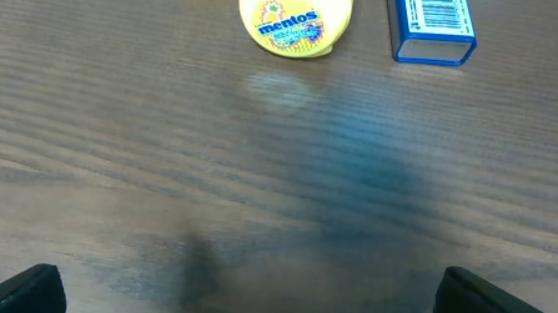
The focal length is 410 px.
move needed by the fingertips to reach the small blue box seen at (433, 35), gripper frame
Answer in inches.
3.9 right, 1.2 up and 5.7 forward
